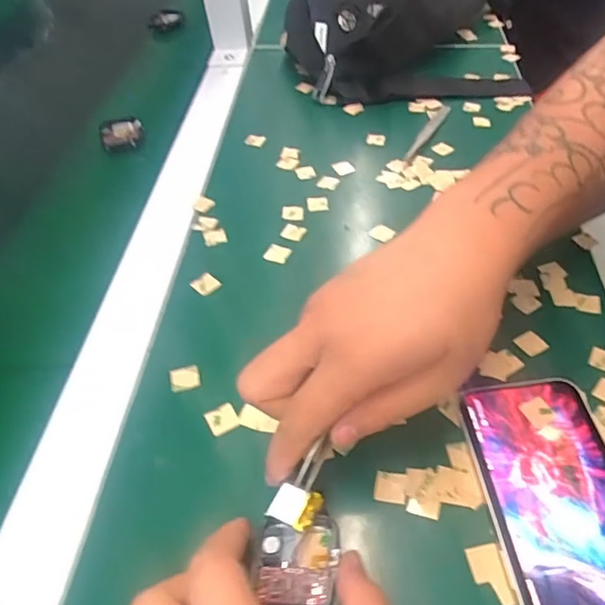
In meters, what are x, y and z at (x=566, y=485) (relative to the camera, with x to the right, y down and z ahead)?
(0.129, 0.090, 0.240)

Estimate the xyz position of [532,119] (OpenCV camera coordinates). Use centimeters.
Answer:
(13.5, -10.8, 29.9)

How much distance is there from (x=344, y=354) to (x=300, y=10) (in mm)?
456

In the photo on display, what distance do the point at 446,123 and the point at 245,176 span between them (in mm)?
196

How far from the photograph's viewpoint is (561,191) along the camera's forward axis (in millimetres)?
259

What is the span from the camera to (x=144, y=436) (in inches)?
11.43

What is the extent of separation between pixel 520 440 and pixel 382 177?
0.845ft

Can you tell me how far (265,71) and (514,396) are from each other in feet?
1.52

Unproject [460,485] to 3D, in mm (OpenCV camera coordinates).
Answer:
(79, 92, 252)

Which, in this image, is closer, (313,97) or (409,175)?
(409,175)

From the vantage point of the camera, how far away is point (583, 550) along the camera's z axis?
219 millimetres

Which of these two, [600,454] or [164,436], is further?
[164,436]

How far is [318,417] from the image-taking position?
8.77 inches

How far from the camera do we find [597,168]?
0.28 m

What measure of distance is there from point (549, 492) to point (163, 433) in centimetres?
20.3

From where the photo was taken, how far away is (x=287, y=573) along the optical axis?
228 millimetres

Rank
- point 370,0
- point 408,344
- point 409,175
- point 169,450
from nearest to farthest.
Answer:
point 408,344 → point 169,450 → point 409,175 → point 370,0

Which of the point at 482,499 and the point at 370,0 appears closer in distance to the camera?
the point at 482,499

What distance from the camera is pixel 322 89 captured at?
52.6cm

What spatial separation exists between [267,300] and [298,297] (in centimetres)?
2.1

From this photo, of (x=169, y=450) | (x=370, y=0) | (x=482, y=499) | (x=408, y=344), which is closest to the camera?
(x=408, y=344)

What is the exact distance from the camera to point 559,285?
1.113 ft

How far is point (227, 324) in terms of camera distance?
346 mm
